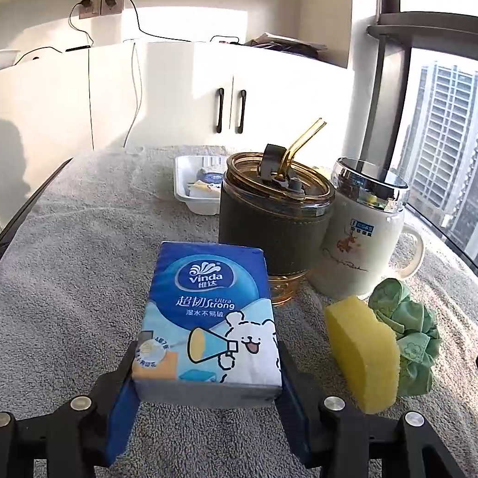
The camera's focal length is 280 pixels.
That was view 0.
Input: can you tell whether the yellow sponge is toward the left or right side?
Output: right
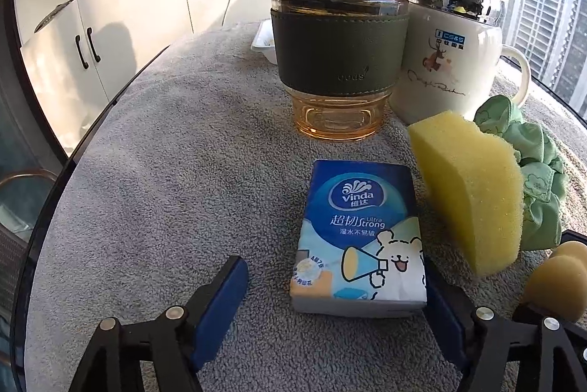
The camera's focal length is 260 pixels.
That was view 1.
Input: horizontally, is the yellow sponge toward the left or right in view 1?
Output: right
